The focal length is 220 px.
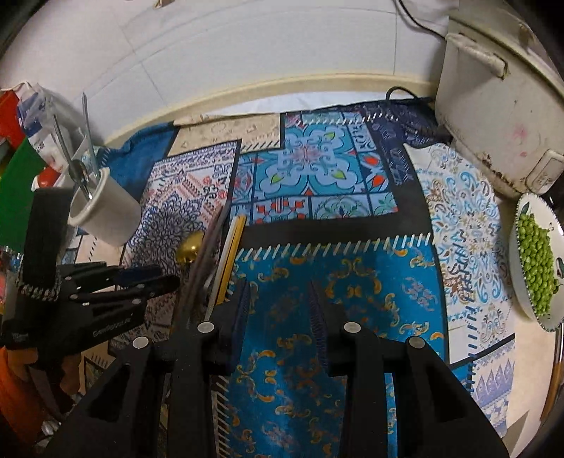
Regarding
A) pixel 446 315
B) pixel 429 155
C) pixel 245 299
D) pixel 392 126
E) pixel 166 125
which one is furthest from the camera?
pixel 166 125

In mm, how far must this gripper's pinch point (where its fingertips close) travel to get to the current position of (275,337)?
79

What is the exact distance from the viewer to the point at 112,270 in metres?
0.168

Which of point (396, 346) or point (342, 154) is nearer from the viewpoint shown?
point (396, 346)

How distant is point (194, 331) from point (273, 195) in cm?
19.6

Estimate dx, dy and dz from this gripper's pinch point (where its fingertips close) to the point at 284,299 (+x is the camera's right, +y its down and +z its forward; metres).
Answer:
(0.008, 0.026, 0.067)

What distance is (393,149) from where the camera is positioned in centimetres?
23.9

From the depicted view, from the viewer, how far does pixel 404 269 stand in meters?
0.183

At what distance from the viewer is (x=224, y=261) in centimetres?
22.3

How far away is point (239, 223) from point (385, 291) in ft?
0.552

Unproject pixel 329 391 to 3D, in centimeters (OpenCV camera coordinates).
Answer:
(4.7, 14.0, 14.9)

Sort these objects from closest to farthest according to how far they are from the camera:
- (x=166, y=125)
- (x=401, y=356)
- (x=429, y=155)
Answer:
(x=401, y=356) → (x=429, y=155) → (x=166, y=125)

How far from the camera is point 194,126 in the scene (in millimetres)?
366

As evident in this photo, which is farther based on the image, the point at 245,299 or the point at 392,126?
the point at 392,126

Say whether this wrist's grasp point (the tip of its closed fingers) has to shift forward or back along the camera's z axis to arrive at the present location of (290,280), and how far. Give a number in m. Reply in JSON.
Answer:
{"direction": "forward", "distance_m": 0.073}

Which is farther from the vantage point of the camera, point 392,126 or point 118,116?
point 118,116

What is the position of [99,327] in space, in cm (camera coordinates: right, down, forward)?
(-11.3, 6.1, 9.6)

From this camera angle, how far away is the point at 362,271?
0.631ft

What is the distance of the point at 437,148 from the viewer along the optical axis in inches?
8.61

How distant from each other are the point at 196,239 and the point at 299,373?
0.182 metres

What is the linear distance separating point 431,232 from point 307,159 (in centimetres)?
17.4

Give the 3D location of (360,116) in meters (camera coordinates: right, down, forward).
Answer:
(0.133, -0.184, 0.288)

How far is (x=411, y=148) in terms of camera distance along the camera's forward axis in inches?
9.13

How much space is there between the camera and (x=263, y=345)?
0.181 m

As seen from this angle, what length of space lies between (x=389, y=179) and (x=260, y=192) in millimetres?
156

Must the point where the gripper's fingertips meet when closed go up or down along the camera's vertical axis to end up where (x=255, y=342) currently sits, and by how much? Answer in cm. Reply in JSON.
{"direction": "down", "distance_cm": 6.5}

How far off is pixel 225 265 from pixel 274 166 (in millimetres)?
139
